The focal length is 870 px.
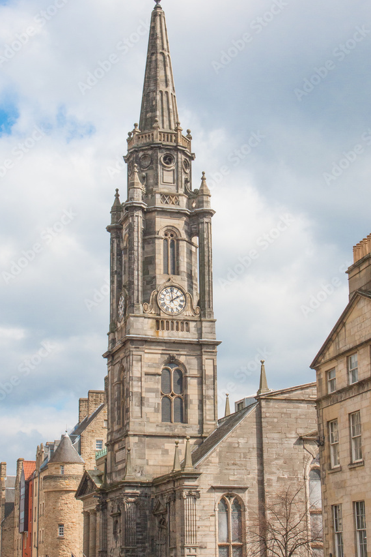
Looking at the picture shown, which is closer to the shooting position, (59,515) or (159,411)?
(159,411)

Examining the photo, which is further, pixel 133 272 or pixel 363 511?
pixel 133 272

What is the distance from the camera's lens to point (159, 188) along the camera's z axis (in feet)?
194

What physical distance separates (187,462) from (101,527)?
482 inches

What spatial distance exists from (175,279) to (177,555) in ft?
59.3

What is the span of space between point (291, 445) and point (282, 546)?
8.09 meters

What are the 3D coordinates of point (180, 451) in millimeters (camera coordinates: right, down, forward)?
(-303, 10702, 54040)

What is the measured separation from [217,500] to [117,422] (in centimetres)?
1142

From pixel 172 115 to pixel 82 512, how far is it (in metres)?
30.6

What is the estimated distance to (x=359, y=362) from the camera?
34.0 meters

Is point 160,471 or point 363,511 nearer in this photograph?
point 363,511

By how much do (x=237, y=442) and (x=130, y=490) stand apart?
7161mm

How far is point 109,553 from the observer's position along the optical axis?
5565cm

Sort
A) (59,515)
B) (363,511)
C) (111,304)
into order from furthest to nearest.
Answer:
(59,515)
(111,304)
(363,511)

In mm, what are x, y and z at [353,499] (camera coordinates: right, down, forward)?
(6379, 8411, 33270)

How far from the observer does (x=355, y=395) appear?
33882 mm

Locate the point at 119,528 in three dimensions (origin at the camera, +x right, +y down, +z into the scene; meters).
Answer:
(-4.09, 15.44, 53.97)

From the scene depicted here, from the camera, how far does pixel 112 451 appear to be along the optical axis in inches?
2241

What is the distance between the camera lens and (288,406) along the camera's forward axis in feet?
166

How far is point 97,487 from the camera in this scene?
57.1 m

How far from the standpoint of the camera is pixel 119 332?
58169 millimetres

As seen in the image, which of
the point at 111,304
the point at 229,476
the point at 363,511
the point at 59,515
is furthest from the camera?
the point at 59,515

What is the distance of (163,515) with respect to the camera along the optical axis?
50324mm
